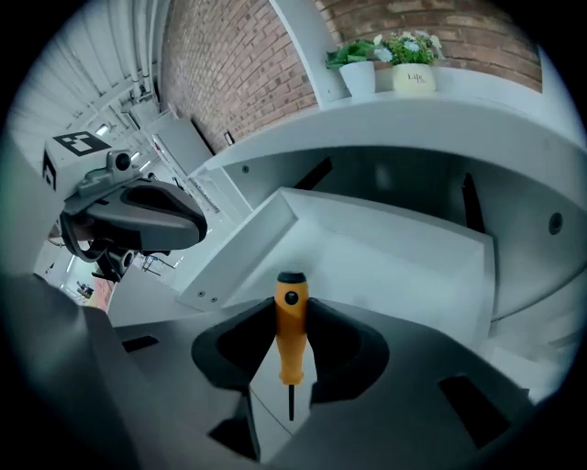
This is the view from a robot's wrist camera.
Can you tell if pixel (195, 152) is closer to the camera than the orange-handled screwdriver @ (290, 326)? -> No.
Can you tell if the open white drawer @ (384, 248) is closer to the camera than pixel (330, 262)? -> Yes.
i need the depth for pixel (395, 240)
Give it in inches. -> 6 in.
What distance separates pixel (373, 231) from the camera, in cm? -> 18 cm.
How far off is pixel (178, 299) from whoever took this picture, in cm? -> 19 cm.
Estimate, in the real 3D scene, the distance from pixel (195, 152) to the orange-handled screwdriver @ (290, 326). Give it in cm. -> 238 cm.
